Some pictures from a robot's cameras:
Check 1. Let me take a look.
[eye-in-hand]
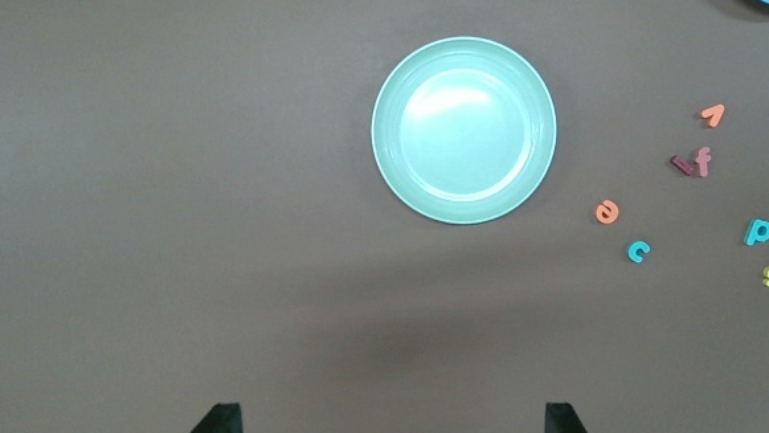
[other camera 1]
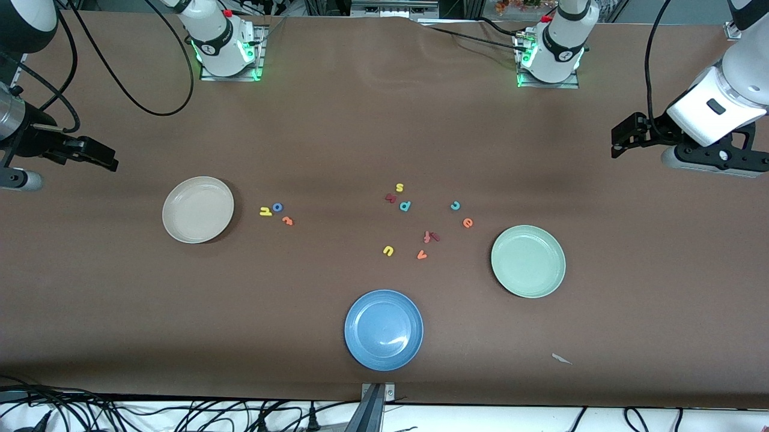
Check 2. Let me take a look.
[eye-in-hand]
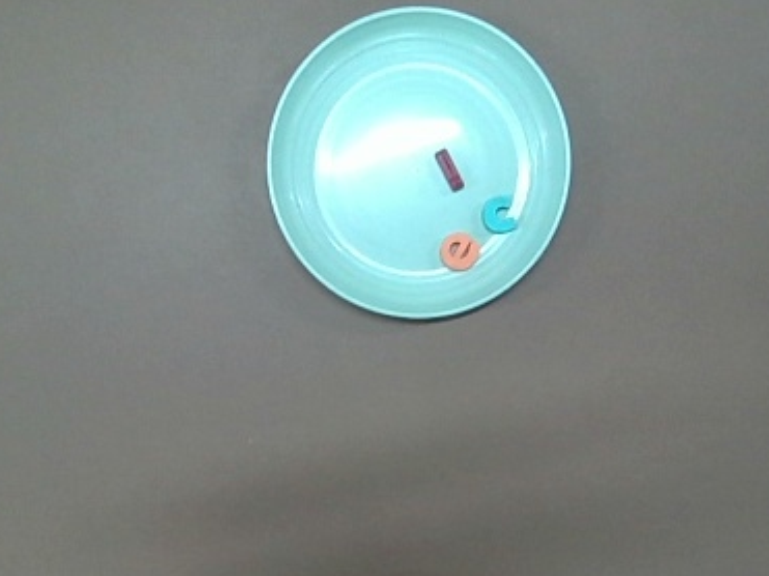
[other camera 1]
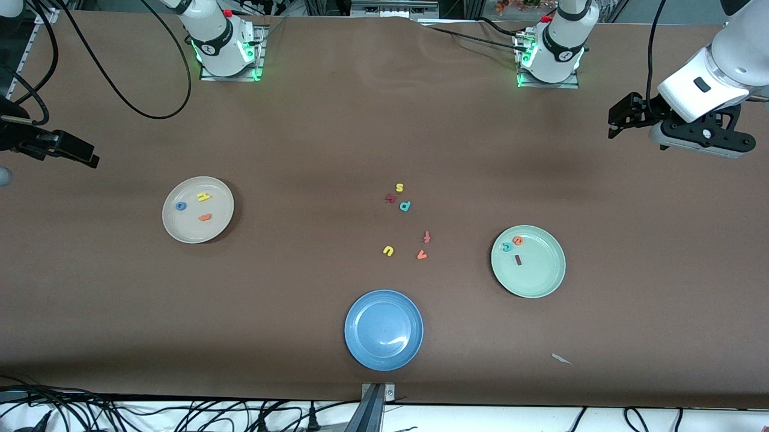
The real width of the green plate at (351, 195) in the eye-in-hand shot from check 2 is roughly 20 cm.
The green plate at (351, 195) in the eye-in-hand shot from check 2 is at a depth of 54 cm.
